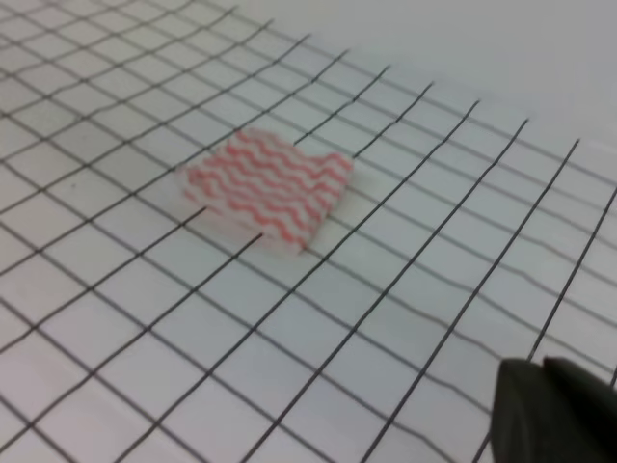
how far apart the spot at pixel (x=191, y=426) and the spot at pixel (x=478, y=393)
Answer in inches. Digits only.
6.4

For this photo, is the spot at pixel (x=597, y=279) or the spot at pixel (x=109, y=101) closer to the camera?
spot at pixel (x=597, y=279)

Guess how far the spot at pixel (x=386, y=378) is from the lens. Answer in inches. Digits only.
13.3

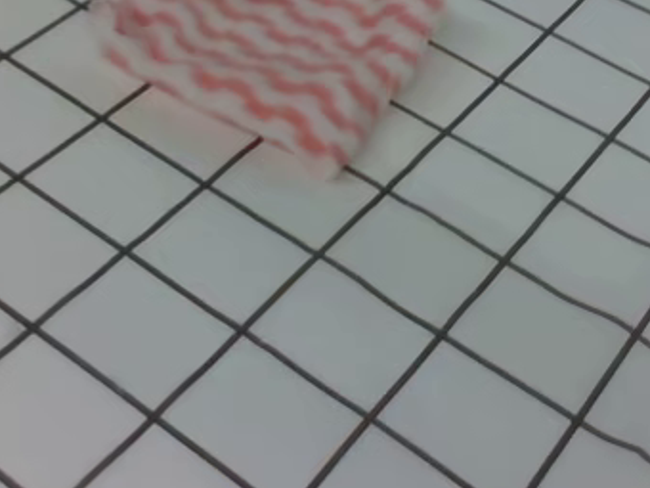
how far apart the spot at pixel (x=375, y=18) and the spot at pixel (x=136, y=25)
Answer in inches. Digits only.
3.5

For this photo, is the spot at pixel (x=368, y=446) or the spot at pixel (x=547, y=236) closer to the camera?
spot at pixel (x=368, y=446)

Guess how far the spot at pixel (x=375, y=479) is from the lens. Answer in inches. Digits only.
12.7

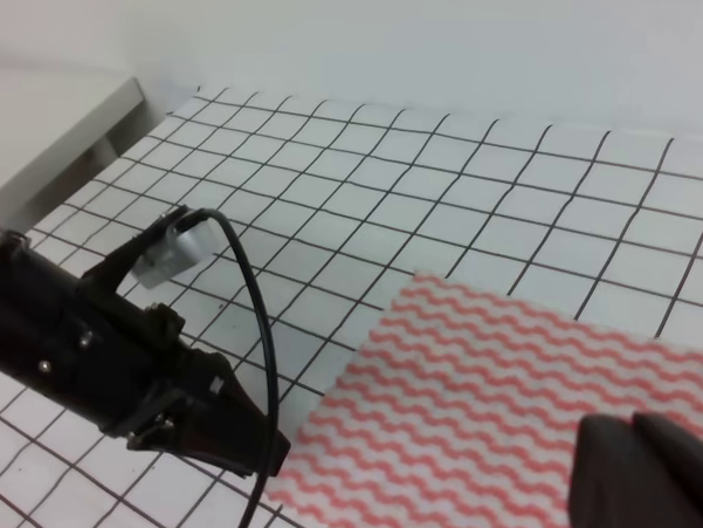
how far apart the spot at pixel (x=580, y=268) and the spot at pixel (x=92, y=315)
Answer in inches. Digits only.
12.5

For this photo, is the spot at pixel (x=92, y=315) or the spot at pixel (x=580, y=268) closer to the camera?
spot at pixel (x=92, y=315)

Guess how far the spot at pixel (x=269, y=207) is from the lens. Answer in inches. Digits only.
24.4

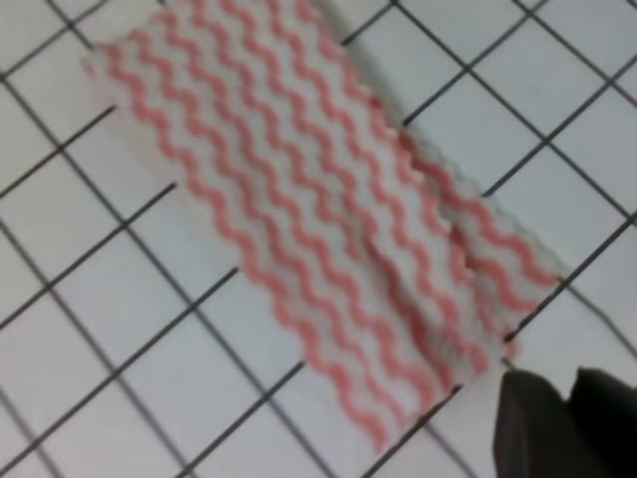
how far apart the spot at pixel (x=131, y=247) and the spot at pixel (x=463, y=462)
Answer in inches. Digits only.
6.2

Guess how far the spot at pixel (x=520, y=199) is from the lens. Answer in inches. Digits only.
10.1

